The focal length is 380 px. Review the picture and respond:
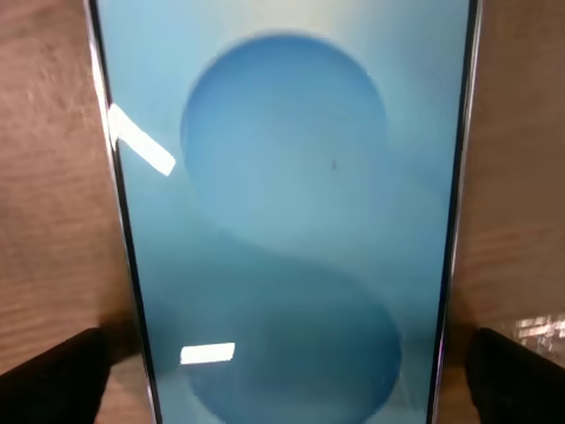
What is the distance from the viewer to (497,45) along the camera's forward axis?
7.6 centimetres

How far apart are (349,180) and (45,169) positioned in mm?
68

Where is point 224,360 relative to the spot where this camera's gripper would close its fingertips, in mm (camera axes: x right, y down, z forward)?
(-16, 4, 2)

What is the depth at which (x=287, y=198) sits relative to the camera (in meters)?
0.083

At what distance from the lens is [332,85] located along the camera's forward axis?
76mm

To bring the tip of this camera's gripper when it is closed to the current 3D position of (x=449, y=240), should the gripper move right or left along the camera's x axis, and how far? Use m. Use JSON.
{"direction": "right", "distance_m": 0.037}

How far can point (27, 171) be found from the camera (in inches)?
3.45

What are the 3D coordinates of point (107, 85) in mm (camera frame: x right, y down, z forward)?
(-37, -26, 80)

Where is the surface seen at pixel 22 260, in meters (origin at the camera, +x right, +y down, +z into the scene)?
(-0.063, 0.012, 0.094)

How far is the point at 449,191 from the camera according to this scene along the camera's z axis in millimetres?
83

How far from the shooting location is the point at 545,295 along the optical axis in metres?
0.091

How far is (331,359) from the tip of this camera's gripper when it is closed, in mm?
11

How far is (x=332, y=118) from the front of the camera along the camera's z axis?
7.8 centimetres

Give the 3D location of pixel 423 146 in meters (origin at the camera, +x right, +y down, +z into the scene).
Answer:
(0.030, -0.014, 0.080)

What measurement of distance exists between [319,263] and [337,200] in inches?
0.60

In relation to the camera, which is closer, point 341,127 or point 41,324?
point 341,127

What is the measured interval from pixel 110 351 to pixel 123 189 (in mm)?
45

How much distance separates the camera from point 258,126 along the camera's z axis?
3.11 inches

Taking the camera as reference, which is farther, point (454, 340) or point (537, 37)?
point (454, 340)

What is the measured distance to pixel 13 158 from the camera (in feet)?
0.286

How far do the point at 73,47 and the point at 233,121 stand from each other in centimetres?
3.7

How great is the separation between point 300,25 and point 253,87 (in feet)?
0.049

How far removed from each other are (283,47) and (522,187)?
0.199 ft
